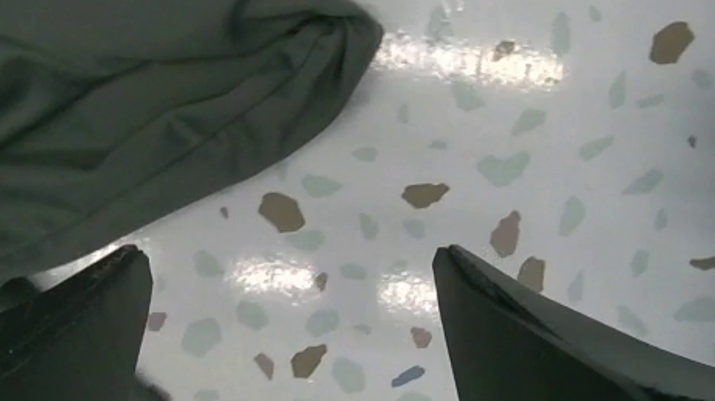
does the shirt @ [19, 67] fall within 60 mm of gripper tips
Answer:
Nope
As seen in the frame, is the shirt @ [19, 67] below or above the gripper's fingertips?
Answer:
Above
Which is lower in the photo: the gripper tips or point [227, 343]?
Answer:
Point [227, 343]
